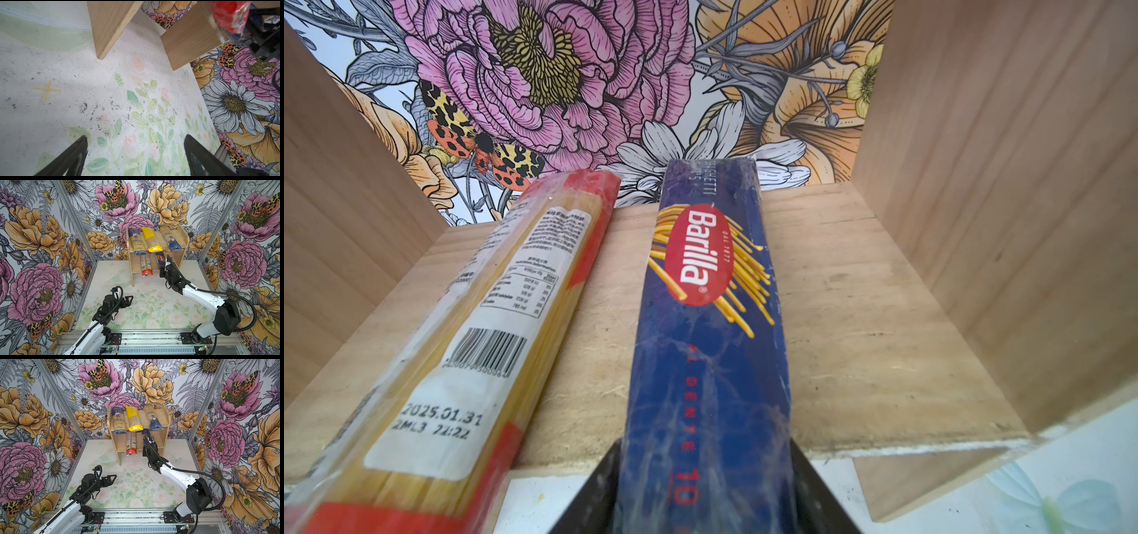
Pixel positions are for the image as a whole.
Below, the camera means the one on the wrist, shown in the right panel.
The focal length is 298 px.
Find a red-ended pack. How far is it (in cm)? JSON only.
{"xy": [505, 324], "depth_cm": 15.0}
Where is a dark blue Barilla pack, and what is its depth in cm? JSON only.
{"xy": [710, 286], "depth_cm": 11.1}
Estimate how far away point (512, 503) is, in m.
0.317
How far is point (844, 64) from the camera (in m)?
0.316
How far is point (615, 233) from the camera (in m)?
0.246
